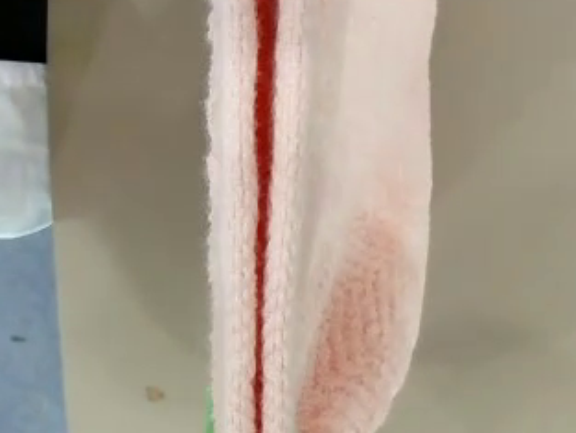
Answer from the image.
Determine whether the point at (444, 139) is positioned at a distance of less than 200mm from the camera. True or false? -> false
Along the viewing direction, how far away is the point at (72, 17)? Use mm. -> approximately 569mm
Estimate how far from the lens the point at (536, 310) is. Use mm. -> approximately 528mm
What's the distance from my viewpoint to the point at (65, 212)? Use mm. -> approximately 604mm
